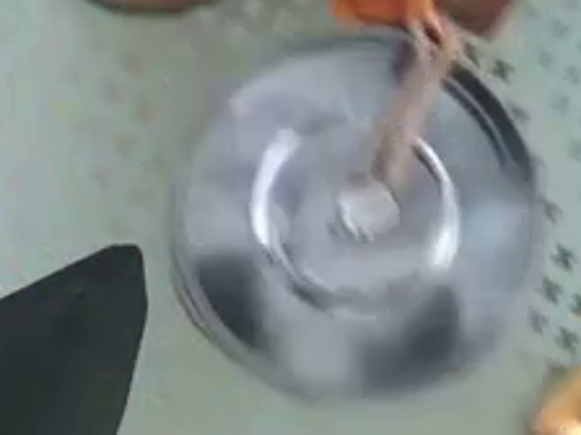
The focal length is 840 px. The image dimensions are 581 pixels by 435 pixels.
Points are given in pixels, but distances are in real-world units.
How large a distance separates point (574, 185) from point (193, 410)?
13.7 centimetres

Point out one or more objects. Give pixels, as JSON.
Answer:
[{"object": "silver-lidded tin", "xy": [356, 211]}]

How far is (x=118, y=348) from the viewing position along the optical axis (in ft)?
0.32

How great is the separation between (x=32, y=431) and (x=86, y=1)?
20.0 centimetres

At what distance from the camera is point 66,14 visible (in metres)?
0.26

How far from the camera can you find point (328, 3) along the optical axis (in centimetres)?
26.4

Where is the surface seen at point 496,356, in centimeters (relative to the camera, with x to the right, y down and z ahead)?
(6.4, 4.2, 26.0)

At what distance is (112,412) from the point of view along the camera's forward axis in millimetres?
100

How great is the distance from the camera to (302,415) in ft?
0.83

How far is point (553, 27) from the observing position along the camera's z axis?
27.3 cm

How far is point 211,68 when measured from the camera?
0.26 m

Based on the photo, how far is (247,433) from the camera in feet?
0.83

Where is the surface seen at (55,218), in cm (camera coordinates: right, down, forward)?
(-6.7, 0.0, 25.1)

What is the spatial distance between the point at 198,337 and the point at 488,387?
8.9 centimetres

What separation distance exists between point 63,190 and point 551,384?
0.16 m
